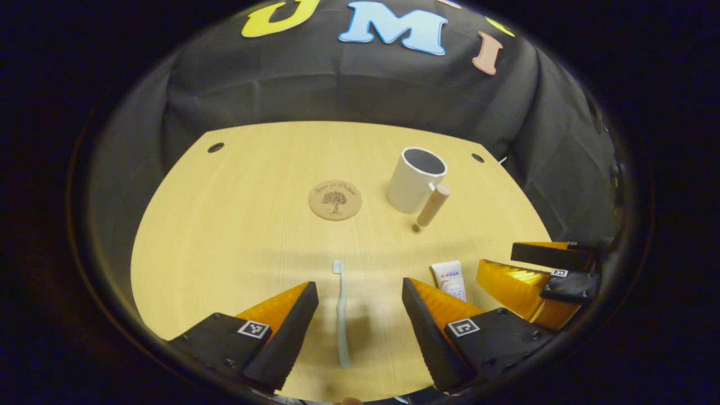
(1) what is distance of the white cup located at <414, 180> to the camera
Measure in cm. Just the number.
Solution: 26.8
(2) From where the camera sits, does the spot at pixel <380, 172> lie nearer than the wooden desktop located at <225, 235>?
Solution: no
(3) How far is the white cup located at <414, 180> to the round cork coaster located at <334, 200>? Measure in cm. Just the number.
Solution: 13.9
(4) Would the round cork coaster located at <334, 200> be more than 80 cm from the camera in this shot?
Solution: no
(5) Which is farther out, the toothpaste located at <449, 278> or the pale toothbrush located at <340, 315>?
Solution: toothpaste
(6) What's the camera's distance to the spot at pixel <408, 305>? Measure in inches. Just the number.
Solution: 4.6
